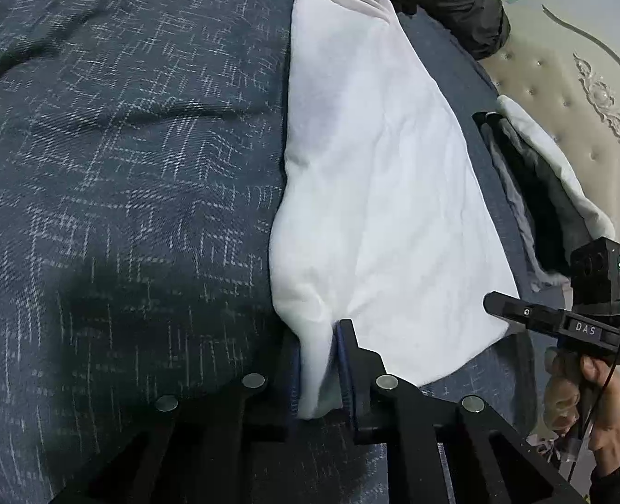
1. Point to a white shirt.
(387,194)
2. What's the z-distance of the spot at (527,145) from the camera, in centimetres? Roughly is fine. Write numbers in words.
thirty-seven centimetres
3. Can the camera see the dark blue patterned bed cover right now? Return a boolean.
true
